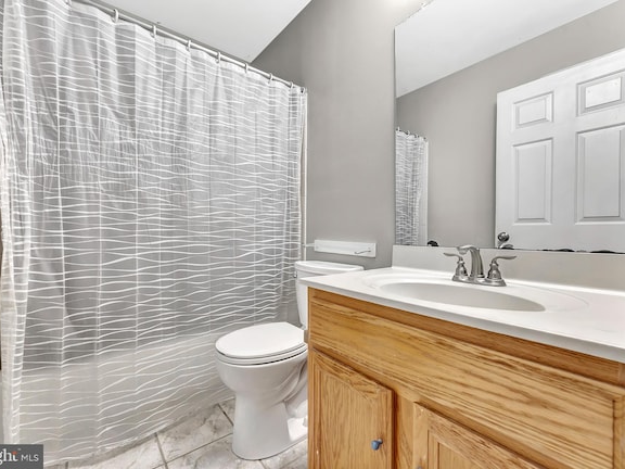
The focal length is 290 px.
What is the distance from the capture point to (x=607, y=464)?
424 millimetres

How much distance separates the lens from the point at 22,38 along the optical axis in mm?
1010

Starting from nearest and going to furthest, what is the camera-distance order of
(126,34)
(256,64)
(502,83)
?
(502,83) → (126,34) → (256,64)

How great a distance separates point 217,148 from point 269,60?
1085 millimetres

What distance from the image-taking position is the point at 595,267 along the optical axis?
82 cm

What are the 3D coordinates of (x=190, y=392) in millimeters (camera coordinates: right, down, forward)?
(-626, 809, 1488)

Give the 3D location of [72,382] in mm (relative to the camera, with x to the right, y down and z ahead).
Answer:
(-955, 588, 1156)

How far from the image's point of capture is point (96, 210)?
1197 mm

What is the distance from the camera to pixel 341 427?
0.86 m

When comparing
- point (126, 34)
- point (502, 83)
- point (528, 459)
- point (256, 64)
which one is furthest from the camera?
point (256, 64)

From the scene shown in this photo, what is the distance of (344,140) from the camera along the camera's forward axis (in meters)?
1.59

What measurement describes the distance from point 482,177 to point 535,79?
337 mm

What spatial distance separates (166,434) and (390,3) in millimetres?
2277

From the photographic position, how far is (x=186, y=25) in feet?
6.18

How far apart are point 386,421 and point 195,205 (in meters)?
1.23

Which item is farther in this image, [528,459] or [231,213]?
[231,213]

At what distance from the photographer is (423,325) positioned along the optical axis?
668 mm

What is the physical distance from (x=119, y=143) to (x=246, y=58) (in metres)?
1.46

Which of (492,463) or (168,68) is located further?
(168,68)

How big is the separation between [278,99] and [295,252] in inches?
37.5

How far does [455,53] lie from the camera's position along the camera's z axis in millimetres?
1149

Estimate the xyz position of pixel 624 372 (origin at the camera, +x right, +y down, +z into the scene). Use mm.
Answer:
(461, 204, 424)

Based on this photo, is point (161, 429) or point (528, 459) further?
point (161, 429)
